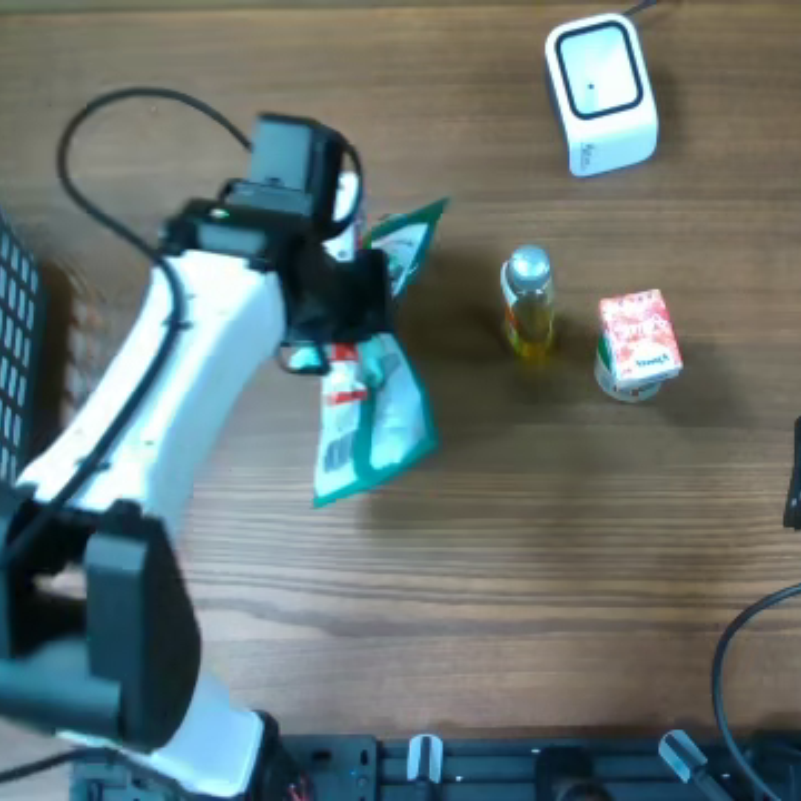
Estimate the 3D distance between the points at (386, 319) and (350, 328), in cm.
2.8
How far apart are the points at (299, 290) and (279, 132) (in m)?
0.11
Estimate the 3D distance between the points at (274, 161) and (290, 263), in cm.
9.0
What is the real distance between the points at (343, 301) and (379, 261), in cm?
4.5
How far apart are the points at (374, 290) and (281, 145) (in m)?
0.14
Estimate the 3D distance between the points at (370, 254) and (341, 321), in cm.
5.4
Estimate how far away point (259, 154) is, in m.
0.63
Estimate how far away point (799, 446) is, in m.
0.73
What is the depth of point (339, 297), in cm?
71.1
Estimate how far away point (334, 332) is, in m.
0.75
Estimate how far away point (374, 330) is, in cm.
74.5
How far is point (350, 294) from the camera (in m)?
0.73
